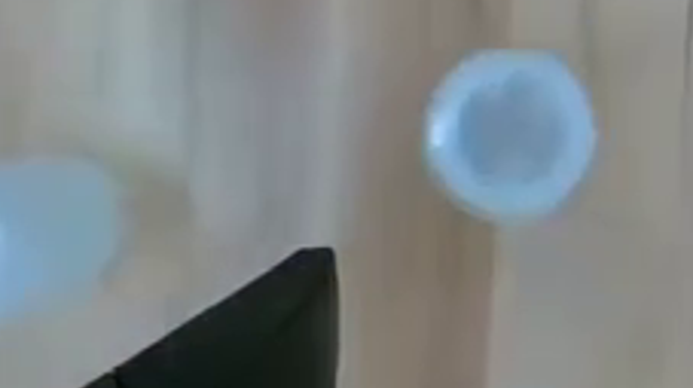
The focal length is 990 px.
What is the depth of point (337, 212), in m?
0.243
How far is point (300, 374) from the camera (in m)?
0.088
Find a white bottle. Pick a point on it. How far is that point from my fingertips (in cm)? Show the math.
Where the fingertips would meet: at (559, 295), depth ~ 11.0 cm
White bottle: at (508, 120), depth ~ 18.4 cm
Forward = object depth - fingertip depth = 18.4 - 11.0 = 7.4 cm
Right of the fingertips ~ -0.3 cm
Down from the fingertips ~ -1.9 cm
Total distance = sqrt(forward**2 + right**2 + down**2) = sqrt(7.4**2 + (-0.3)**2 + (-1.9)**2) = 7.6 cm
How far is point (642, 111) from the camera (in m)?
0.243
